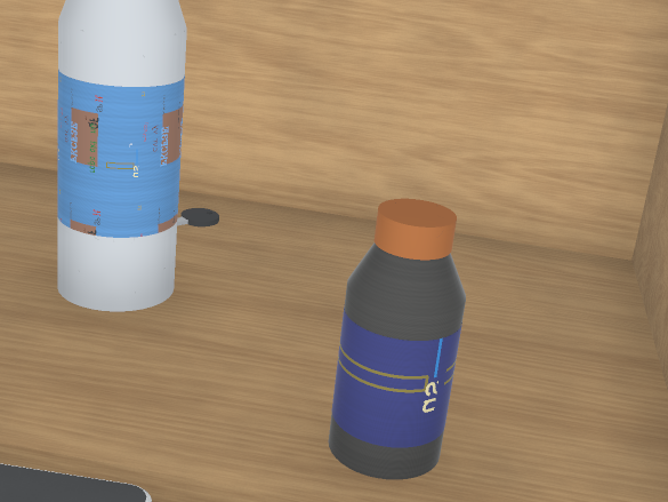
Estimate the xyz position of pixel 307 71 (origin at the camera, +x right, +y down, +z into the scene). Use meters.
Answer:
(-0.016, -0.112, 0.647)

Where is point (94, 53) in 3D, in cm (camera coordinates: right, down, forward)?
(-10.9, -9.0, 46.9)

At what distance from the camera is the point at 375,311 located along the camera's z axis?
1.267 feet

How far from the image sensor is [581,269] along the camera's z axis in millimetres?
635

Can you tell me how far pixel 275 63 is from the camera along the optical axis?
25.52 inches

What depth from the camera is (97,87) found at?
475 millimetres

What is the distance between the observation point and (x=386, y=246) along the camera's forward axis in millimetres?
386

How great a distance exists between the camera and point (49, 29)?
664mm

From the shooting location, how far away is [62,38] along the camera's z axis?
18.87 inches

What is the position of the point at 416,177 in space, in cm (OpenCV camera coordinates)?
(5.2, -4.7, 66.0)

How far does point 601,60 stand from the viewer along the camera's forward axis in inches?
24.21

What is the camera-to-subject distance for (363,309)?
0.390 m
